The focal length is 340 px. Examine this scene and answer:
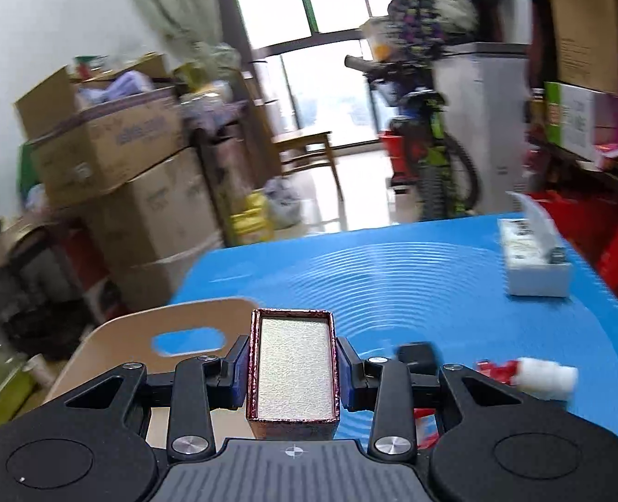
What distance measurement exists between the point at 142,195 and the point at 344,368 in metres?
0.943

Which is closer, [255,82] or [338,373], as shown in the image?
[338,373]

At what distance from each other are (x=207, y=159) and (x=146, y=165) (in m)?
0.363

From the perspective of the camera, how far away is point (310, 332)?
0.401ft

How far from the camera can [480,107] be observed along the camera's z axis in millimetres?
1256

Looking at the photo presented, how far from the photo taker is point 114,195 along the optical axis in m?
0.855

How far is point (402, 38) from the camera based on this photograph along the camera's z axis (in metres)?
1.733

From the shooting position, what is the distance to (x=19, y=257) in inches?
27.39

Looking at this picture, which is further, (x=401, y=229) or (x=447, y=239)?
(x=401, y=229)

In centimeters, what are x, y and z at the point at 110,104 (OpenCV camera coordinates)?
(-52.6, -40.1, 75.6)

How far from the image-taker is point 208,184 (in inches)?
50.81

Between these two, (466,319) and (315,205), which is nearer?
(466,319)

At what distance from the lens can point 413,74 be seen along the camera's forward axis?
122.3cm

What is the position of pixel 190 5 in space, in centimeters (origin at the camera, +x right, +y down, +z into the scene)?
(-64.3, -139.7, 149.7)

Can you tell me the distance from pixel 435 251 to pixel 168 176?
0.840 meters

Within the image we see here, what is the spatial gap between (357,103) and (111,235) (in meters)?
2.631

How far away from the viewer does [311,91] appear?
2.904 meters
